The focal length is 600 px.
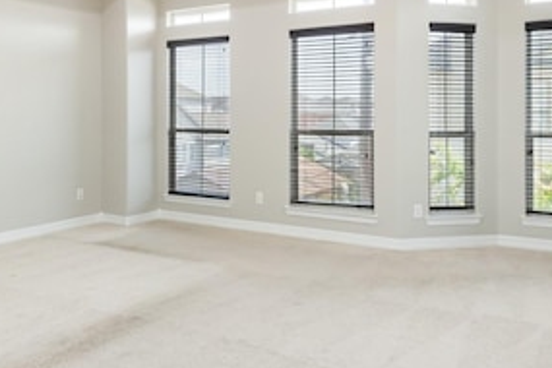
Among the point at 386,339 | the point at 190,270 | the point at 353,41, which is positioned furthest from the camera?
the point at 353,41

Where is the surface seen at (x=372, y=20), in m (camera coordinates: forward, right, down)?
(5.61, 0.91, -1.57)

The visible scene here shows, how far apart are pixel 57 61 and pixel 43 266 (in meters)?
2.36

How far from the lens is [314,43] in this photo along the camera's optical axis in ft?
19.7

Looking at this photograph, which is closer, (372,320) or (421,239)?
(372,320)

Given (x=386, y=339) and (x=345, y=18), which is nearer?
(x=386, y=339)

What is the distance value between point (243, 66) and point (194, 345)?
370 cm

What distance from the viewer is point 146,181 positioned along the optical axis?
695cm

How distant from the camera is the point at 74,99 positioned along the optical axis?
6.40m

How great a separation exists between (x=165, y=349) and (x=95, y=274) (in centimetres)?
169

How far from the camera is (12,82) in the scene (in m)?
5.70

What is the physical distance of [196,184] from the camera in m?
6.94

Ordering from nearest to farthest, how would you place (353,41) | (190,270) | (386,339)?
(386,339), (190,270), (353,41)

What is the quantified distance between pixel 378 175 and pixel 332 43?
1386 millimetres

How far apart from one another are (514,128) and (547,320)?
235cm

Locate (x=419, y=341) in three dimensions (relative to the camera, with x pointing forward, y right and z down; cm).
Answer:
(350, 79, 86)

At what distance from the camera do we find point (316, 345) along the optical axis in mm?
3409

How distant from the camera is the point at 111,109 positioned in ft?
22.0

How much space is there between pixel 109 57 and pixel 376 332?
4.53 meters

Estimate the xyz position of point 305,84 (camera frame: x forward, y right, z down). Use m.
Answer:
(6.12, 0.29, -1.04)

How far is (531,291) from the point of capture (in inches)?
176

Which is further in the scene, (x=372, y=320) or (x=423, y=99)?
(x=423, y=99)

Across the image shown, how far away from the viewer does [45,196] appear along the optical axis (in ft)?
20.3
